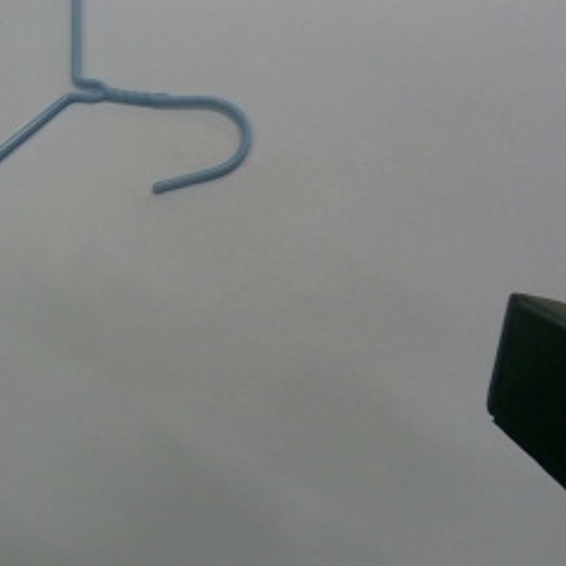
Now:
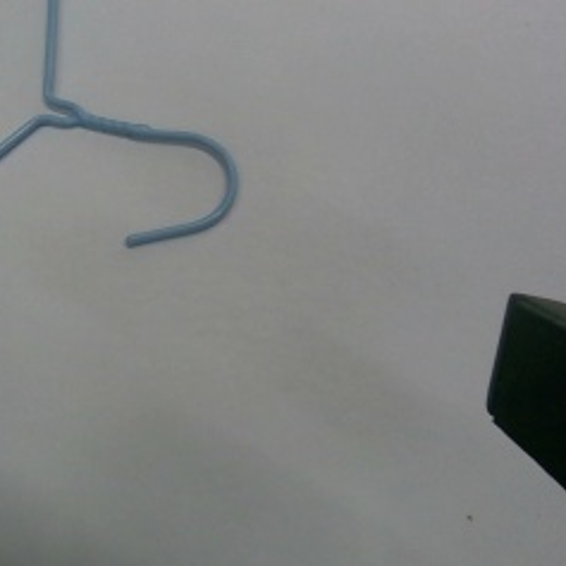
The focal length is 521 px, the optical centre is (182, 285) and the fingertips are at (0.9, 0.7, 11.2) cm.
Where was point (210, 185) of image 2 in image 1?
[226, 137]
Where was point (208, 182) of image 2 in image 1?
[225, 136]
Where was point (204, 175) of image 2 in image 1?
[219, 131]
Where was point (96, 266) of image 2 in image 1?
[125, 212]
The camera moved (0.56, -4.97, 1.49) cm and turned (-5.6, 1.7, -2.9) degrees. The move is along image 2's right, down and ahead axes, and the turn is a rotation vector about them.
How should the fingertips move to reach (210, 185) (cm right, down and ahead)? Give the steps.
Match in image 1: (226, 137)
Lens distortion: small
Corrected for the turn = (226, 137) rotated by (5.6, -1.7, 2.9) degrees = (221, 83)
Parallax in y = 83 - 185 = -102 px
Pixels from centre = 83 - 285 = -202 px
Depth = (focal length * move down - pixels from centre * move ahead) / parallax = (521 * (-4.97) - (-202) * 1.49) / (-102) = (-2589.37 - (-300.98)) / (-102) = -2288.39 / (-102) = 22.4 cm
Right of the camera = (x - centre x) * depth / focal length = (210 - 182) * 22.4 / 521 = 1.2 cm
Down from the camera = (y - centre y) * depth / focal length = (185 - 285) * 22.4 / 521 = -4.3 cm
From the fingertips = (right, down, depth) - fingertips = (1.2, -4.3, 22.4) - (0.9, 0.7, 11.2) = (0.3, -5.0, 11.2) cm
Between the fingers? no
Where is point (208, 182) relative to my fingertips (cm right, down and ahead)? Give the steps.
Match in image 1: (225, 136)
Lens distortion: small
Corrected for the turn = (225, 136) rotated by (5.6, -1.7, 2.9) degrees = (220, 82)
Parallax in y = 82 - 182 = -100 px
Pixels from centre = 82 - 285 = -203 px
Depth = (focal length * move down - pixels from centre * move ahead) / parallax = (521 * (-4.97) - (-203) * 1.49) / (-100) = (-2589.37 - (-302.47)) / (-100) = -2286.9 / (-100) = 22.9 cm
Right of the camera = (x - centre x) * depth / focal length = (208 - 182) * 22.9 / 521 = 1.1 cm
Down from the camera = (y - centre y) * depth / focal length = (182 - 285) * 22.9 / 521 = -4.5 cm
From the fingertips = (right, down, depth) - fingertips = (1.1, -4.5, 22.9) - (0.9, 0.7, 11.2) = (0.2, -5.2, 11.7) cm
Between the fingers? no
